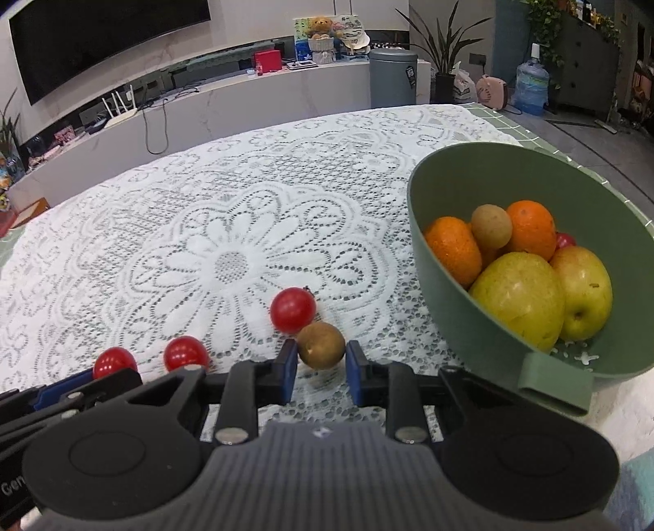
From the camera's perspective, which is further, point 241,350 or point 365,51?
point 365,51

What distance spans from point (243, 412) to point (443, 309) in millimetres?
105

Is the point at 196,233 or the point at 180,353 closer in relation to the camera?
the point at 180,353

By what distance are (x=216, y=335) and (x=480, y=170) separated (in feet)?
0.759

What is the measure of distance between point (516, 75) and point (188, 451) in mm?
2896

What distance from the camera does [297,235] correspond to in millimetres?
267

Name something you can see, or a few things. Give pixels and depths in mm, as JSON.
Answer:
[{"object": "small brown fruit", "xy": [321, 345], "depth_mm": 142}]

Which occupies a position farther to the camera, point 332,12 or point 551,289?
point 332,12

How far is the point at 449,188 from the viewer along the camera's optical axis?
199mm

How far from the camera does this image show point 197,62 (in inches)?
53.61

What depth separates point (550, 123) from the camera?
157.0cm

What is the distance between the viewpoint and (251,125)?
1.479 m

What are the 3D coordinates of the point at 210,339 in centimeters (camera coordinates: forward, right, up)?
(20.2, -7.8, -4.5)

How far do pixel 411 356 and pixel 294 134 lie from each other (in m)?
0.374

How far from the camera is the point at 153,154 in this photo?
140.4cm

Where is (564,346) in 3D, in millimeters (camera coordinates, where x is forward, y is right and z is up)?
(165, 174, -51)

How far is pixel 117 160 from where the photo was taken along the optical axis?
52.83 inches

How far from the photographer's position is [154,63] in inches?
48.35
